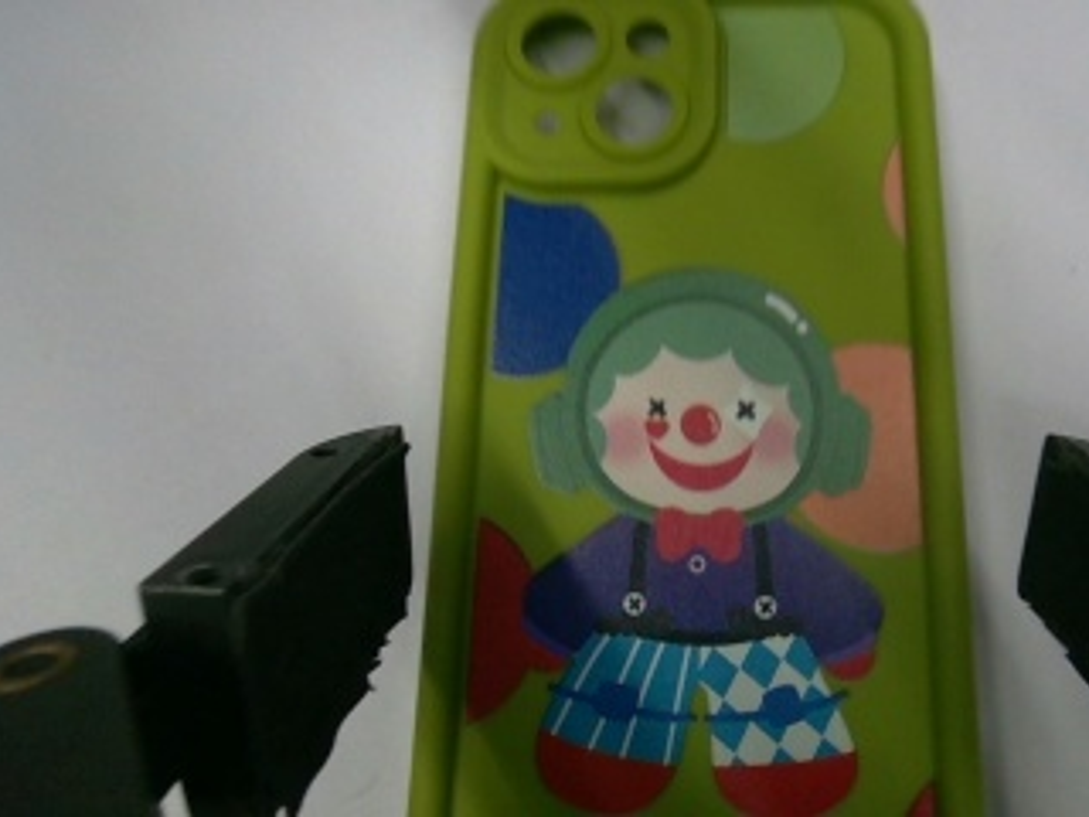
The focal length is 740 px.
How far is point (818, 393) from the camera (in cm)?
10.9
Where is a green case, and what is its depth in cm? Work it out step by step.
Pixel: (695, 638)
Endpoints: (444, 408), (954, 408)
Span in pixels = 954 - 444 = 510 px
Actual span: about 7.4 cm
Depth = focal length * actual span / span in pixels = 740 * 7.4 / 510 = 10.7 cm
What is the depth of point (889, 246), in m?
0.113
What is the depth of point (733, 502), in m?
0.105
